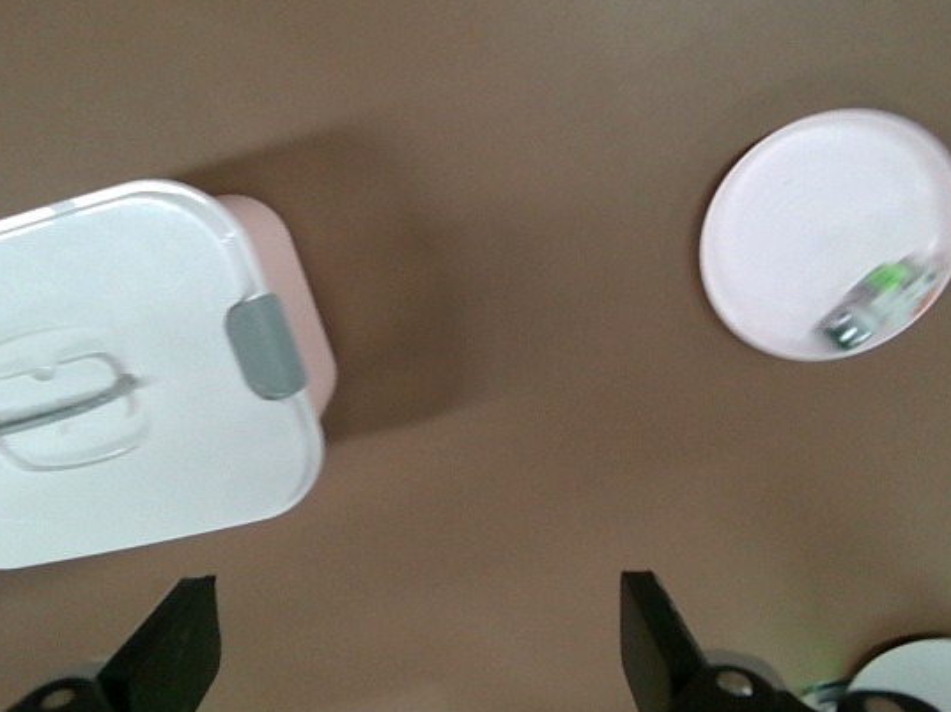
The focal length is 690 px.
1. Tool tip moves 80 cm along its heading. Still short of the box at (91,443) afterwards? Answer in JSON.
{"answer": false}
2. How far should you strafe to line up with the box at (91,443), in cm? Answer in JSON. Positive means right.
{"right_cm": -24.4}
